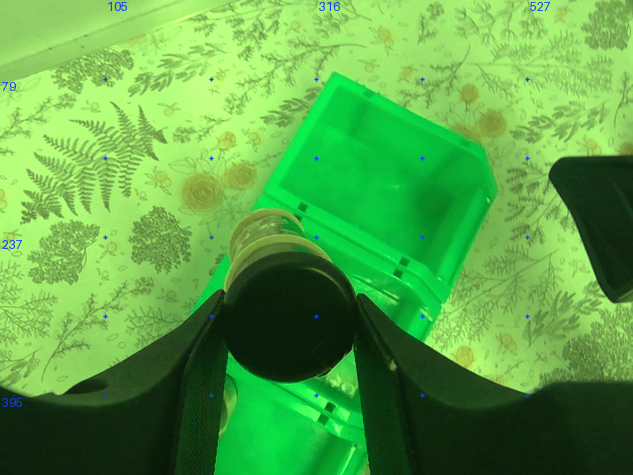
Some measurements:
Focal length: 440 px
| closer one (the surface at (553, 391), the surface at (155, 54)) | The surface at (553, 391) |
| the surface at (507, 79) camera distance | 46.5 cm |
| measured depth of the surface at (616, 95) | 47.1 cm |
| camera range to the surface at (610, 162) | 19.7 cm |
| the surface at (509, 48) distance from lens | 47.1 cm |
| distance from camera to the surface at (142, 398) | 6.2 cm |
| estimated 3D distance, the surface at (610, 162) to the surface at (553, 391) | 19.6 cm |
